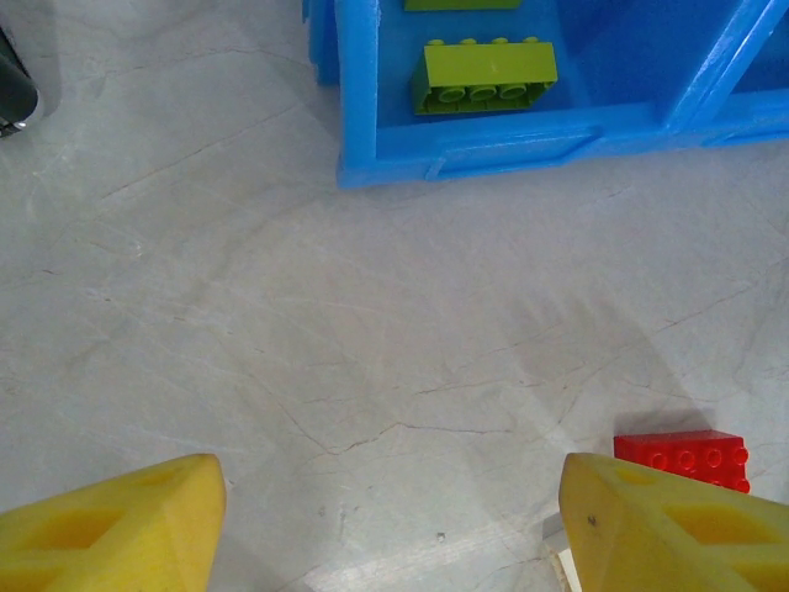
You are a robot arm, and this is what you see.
**Question:** is the glossy blue plastic tray at pixel 658,74 farther than 0.4 m from the gripper fingertips, measured straight-line? Yes or no?
**Answer:** No.

**Question:** In the picture, is the glossy blue plastic tray at pixel 658,74 further left or further right than the green lego at pixel 470,77?
**Answer:** Right.

**Question:** With the green lego at pixel 470,77 as reference, answer right or left: where is the red lego at pixel 710,456 in the image?
**Answer:** Right.

**Question:** To widen the gap from the green lego at pixel 470,77, which vertical direction should the gripper move in the picture?
**Answer:** Down.

**Question:** In the image, should the green lego at pixel 470,77 move up or down to reach the red lego at pixel 710,456?
**Answer:** Down.

